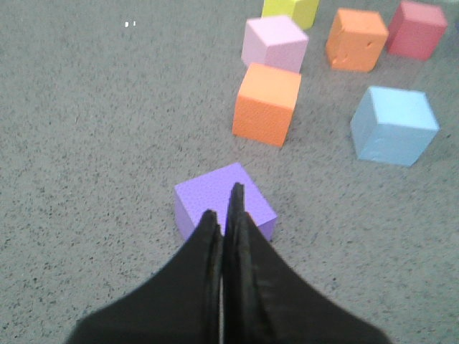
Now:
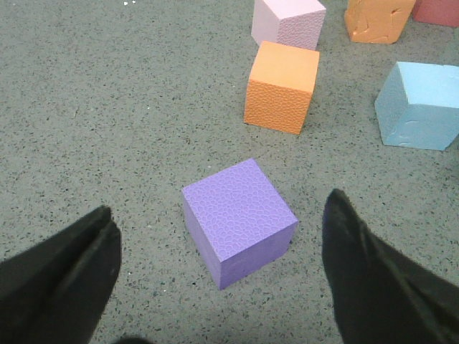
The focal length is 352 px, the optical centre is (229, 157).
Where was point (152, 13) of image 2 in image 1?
[151, 34]
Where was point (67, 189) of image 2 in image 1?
[66, 186]
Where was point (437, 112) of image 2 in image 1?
[403, 131]
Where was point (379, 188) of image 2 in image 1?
[352, 197]
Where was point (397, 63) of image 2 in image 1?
[369, 88]
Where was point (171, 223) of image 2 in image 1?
[162, 221]
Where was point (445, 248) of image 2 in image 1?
[409, 251]
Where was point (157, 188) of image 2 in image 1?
[150, 189]
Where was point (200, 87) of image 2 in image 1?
[193, 101]
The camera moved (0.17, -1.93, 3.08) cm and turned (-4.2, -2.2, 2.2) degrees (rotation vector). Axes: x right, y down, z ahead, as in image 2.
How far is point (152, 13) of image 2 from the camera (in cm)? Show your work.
Same point in image 1: (151, 34)
Lens distortion: small
Without the rotation = (151, 34) rotated by (4.2, 2.2, -2.2) degrees = (158, 8)
Parallax in x = 158 - 152 = 6 px, too small to triangulate
Estimated depth ~ 48.2 cm
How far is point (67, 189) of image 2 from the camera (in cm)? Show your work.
Same point in image 1: (66, 186)
Lens distortion: small
Without the rotation = (66, 186) rotated by (4.2, 2.2, -2.2) degrees = (83, 166)
Parallax in y = 166 - 189 = -23 px
Pixels from centre = 166 - 157 = 9 px
Depth = (focal length * move down - pixels from centre * move ahead) / parallax = (352 * (-1.93) - 9 * 3.08) / (-23) = (-679.36 - 27.72) / (-23) = -707.08 / (-23) = 30.7 cm
